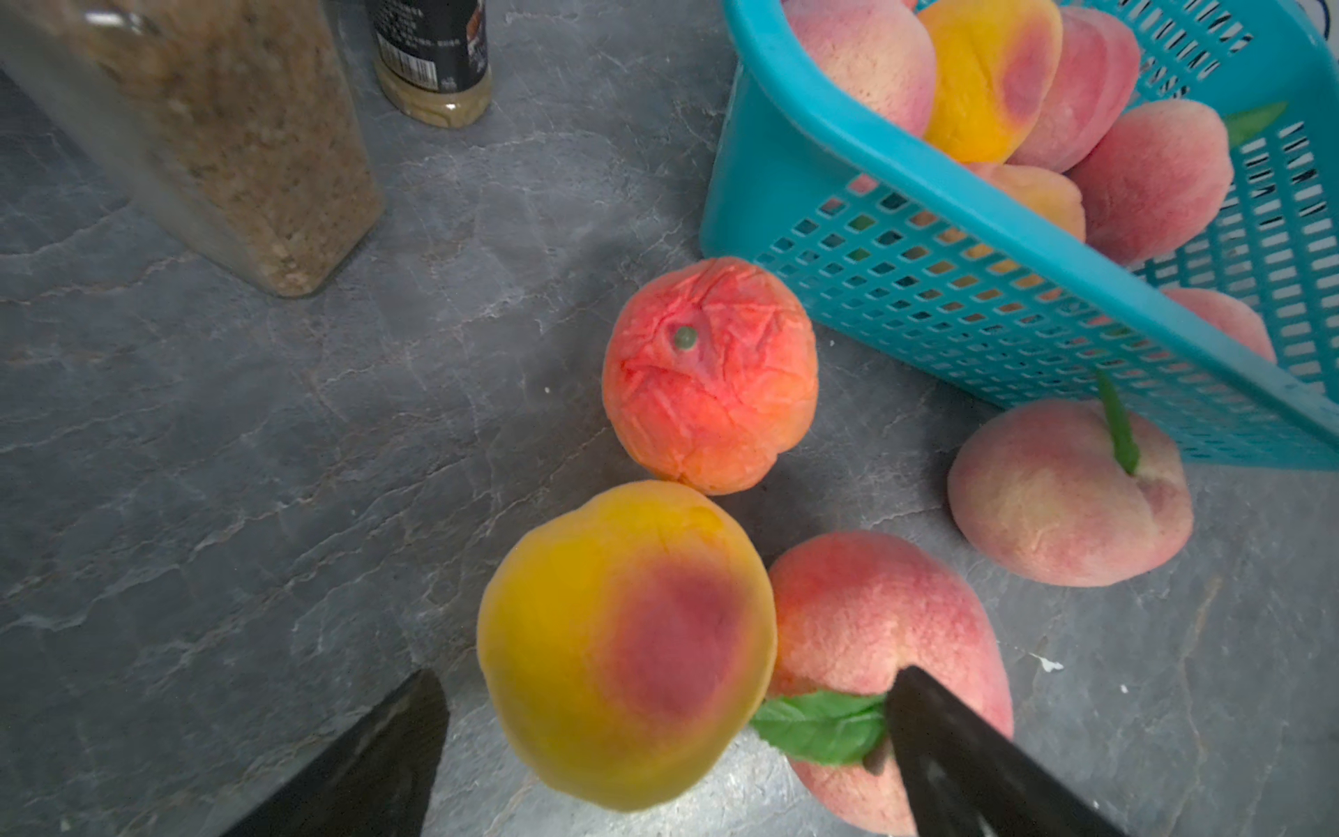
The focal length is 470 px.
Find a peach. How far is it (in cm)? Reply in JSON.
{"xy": [625, 612], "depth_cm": 9.9}
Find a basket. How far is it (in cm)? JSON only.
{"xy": [1015, 321], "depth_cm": 16.4}
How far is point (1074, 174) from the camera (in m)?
0.27
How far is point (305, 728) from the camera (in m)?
0.13
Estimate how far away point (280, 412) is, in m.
0.14
